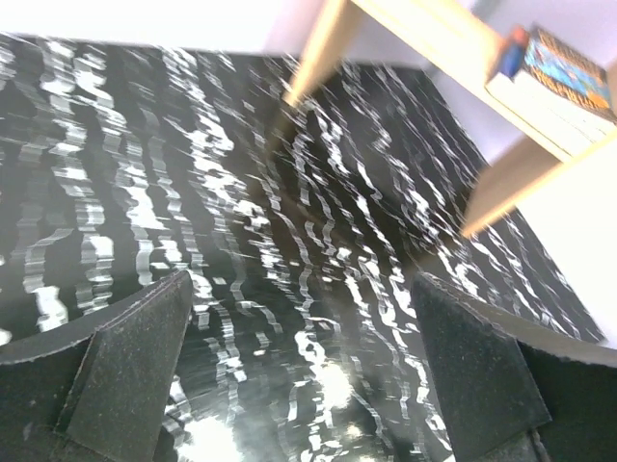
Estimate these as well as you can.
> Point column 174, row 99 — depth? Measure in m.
0.556m.
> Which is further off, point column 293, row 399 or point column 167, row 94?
Point column 167, row 94.
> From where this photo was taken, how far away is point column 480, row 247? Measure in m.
0.666m.
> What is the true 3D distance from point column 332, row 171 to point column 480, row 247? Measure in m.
0.301m.
